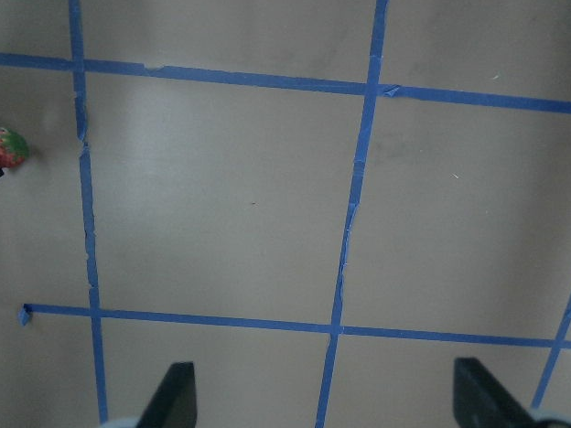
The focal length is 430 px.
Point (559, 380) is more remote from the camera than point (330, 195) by 2.7 inches.
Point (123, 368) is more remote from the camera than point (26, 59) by 4.0 inches.
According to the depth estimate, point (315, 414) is 18.5 inches from the camera.
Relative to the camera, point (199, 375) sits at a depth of 17.8 inches.
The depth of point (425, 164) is 14.8 inches.
